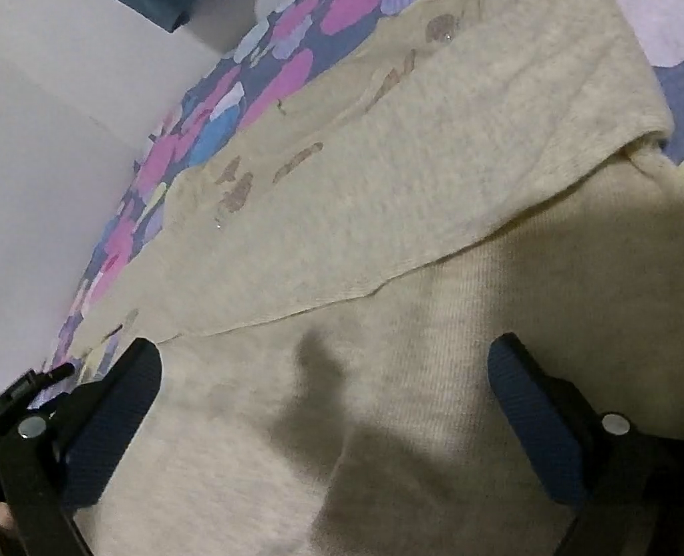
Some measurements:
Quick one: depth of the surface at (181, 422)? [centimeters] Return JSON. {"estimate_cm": 21}
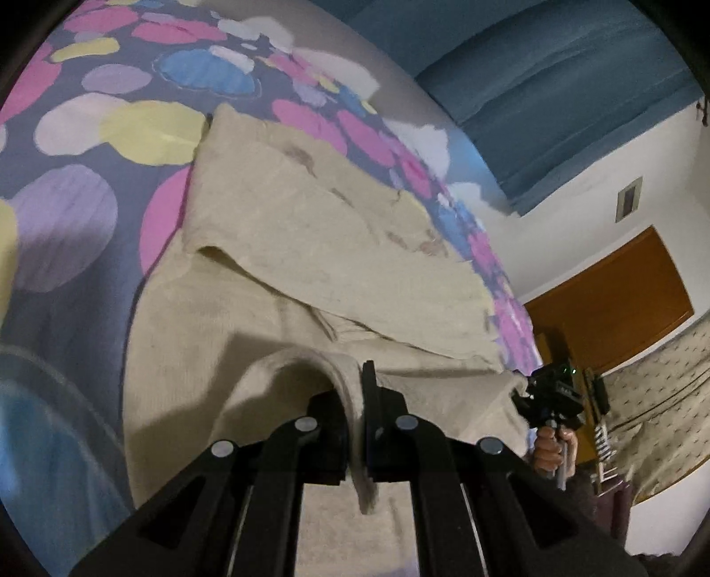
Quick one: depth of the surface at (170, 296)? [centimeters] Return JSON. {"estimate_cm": 10}
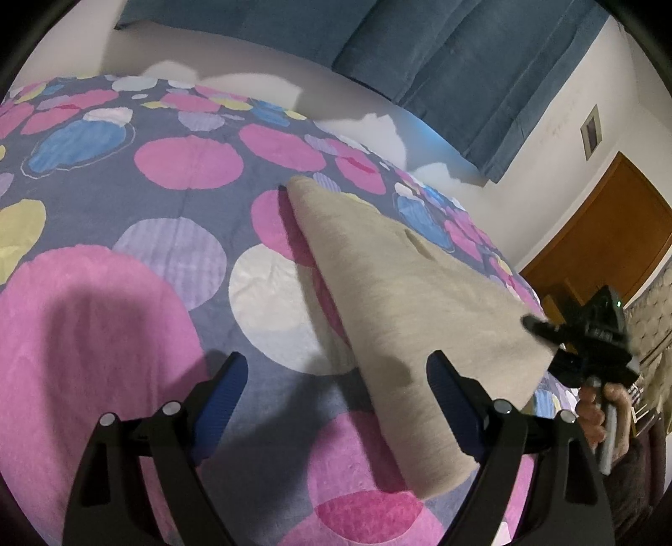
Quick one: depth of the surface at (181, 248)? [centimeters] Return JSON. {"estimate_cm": 15}
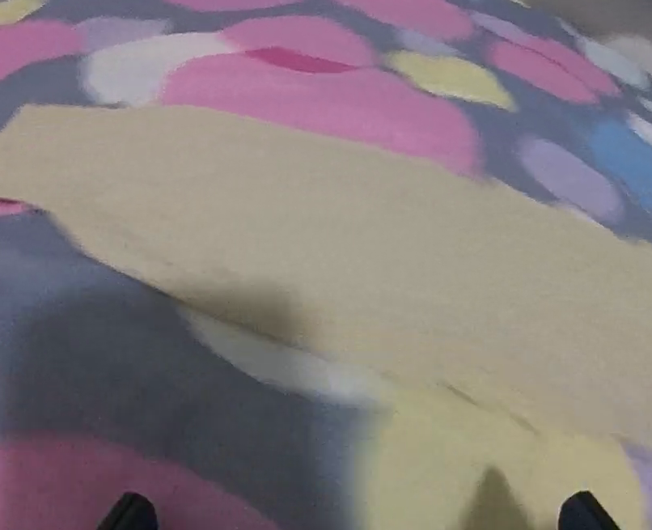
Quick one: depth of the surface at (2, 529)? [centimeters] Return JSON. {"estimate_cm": 9}
